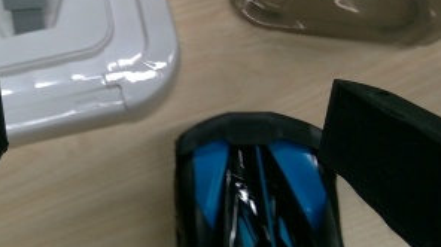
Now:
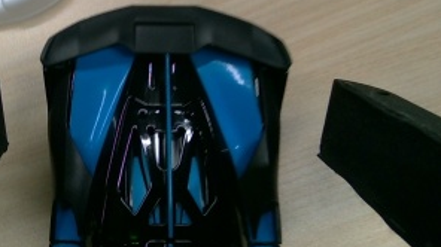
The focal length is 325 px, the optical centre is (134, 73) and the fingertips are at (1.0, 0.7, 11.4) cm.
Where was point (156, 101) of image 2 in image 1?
[247, 177]
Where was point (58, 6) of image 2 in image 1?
[159, 105]
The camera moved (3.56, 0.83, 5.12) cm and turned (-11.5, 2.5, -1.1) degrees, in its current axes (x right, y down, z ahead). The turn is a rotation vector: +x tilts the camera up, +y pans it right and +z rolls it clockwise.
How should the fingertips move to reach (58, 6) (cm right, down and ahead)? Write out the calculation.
Same point in image 1: (159, 105)
Lens distortion: small
Corrected for the turn = (159, 105) rotated by (11.5, -2.5, 1.1) degrees = (145, 40)
Parallax in x = 145 - 58 = 87 px
Pixels from centre = 145 - 134 = 11 px
Depth = (focal length * move right - pixels from centre * move ahead) / parallax = (325 * 3.56 - 11 * 5.12) / 87 = (1157 - 56.32) / 87 = 1100.68 / 87 = 12.7 cm
Right of the camera = (x - centre x) * depth / focal length = (58 - 134) * 12.7 / 325 = -3.0 cm
Down from the camera = (y - centre y) * depth / focal length = (6 - 73) * 12.7 / 325 = -2.6 cm
From the fingertips = (right, down, depth) - fingertips = (-3.0, -2.6, 12.7) - (1.0, 0.7, 11.4) = (-4.0, -3.3, 1.3) cm
Between the fingers? no
